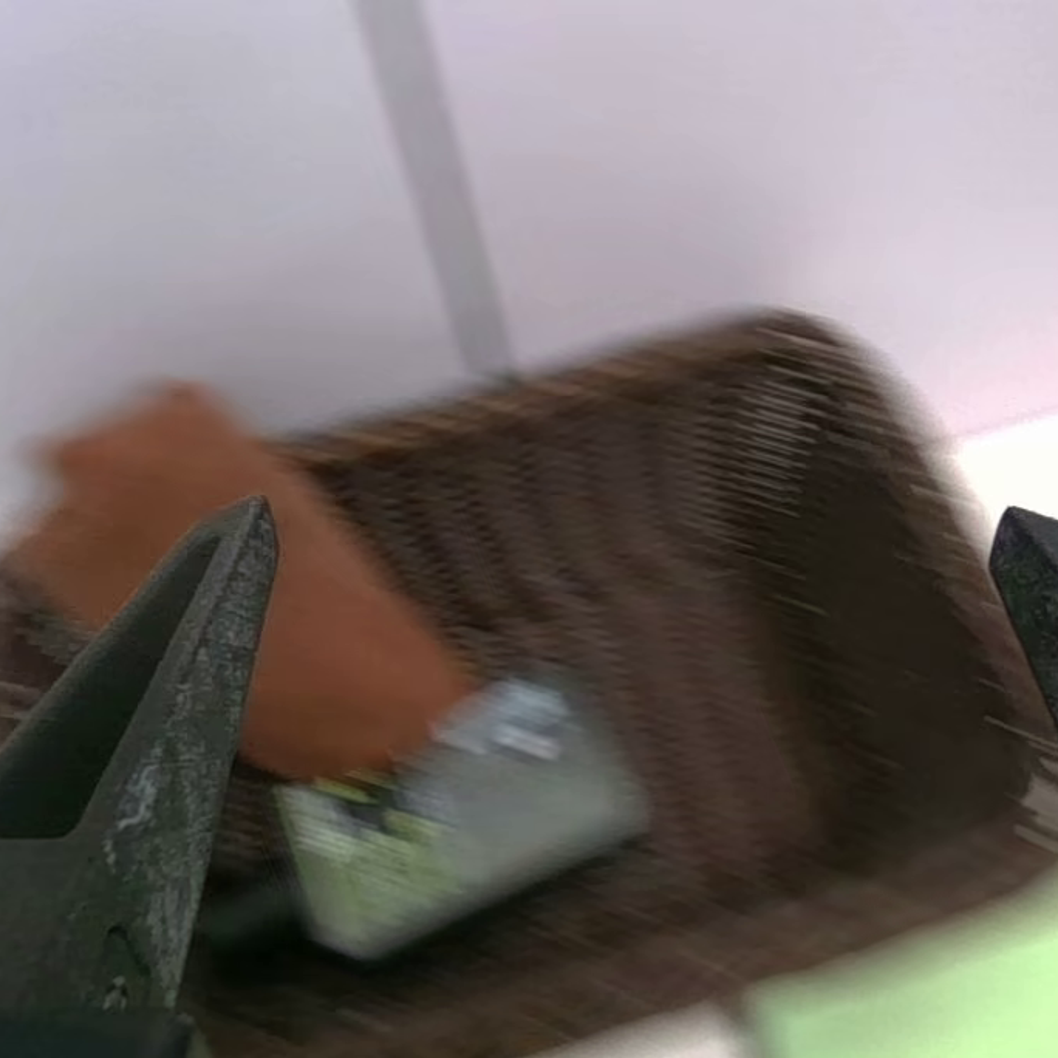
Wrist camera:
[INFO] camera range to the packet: 314mm
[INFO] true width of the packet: 52mm
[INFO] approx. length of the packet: 109mm
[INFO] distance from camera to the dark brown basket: 364mm
